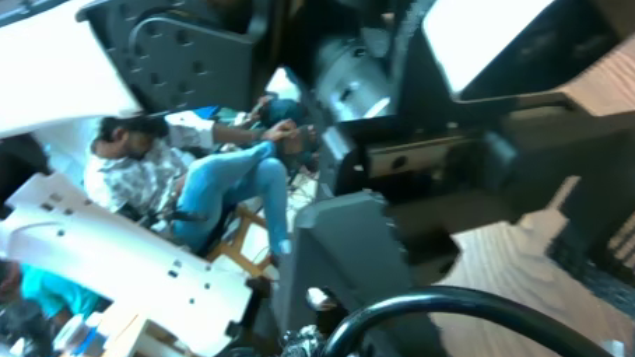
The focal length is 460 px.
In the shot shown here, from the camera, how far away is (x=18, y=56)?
0.240m

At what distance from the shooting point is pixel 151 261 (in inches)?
14.37

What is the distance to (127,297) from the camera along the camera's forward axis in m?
0.364

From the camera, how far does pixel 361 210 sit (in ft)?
0.360

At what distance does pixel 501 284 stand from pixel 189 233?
163.7 centimetres

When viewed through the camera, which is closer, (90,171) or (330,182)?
(330,182)

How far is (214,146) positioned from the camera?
2.219 m

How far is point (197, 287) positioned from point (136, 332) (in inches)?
53.69

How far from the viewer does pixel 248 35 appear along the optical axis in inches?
7.74

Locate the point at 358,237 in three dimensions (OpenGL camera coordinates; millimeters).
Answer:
(10, -14, -107)

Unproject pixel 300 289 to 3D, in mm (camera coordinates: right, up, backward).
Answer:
(-5, -31, -125)

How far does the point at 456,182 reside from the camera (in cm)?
15.6

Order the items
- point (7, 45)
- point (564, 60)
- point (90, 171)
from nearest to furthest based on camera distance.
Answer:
point (564, 60)
point (7, 45)
point (90, 171)

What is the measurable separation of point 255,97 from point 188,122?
209.3 cm

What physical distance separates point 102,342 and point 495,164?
1.802 metres

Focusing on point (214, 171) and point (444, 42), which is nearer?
point (444, 42)

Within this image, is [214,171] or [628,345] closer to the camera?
[628,345]

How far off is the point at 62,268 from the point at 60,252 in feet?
0.048

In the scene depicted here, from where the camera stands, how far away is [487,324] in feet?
1.285

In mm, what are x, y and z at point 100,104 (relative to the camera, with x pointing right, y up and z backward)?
(-112, 38, -241)

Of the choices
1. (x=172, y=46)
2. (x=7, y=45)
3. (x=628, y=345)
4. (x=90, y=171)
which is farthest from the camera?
(x=90, y=171)

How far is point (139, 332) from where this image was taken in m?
1.537

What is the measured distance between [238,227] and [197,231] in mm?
240
